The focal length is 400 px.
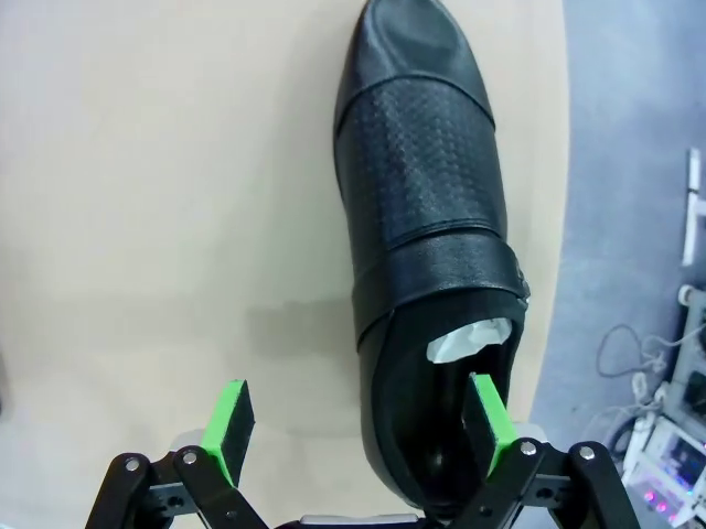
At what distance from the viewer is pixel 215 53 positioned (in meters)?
0.19

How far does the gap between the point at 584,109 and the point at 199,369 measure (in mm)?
1436

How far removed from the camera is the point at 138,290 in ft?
0.69

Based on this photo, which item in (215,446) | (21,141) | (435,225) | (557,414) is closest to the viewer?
(215,446)

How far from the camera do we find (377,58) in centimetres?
17.1

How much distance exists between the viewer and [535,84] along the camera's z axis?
216 millimetres

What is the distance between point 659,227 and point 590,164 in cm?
49.5

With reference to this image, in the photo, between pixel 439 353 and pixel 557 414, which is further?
pixel 557 414

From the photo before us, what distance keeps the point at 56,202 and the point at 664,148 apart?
1.87 metres

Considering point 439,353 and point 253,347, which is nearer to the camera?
point 439,353

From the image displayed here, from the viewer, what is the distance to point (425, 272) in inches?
5.58

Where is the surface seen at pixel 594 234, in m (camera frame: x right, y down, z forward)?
(0.868, -0.143, 1.261)

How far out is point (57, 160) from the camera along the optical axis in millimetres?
186

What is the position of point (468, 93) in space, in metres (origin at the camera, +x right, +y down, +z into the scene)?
(0.057, -0.089, 0.178)

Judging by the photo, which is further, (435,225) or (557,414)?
(557,414)

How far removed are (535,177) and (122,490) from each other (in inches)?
10.08

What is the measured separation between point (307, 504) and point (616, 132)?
1.54 m

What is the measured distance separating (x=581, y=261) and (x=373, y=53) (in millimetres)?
1367

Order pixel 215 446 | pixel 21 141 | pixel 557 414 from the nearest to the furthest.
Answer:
pixel 215 446 < pixel 21 141 < pixel 557 414

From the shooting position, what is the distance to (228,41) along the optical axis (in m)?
0.19

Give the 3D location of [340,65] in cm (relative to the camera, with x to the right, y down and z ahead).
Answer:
(-0.7, -11.4, 20.0)

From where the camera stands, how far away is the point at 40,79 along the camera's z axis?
0.17 metres

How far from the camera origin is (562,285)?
1.27 m
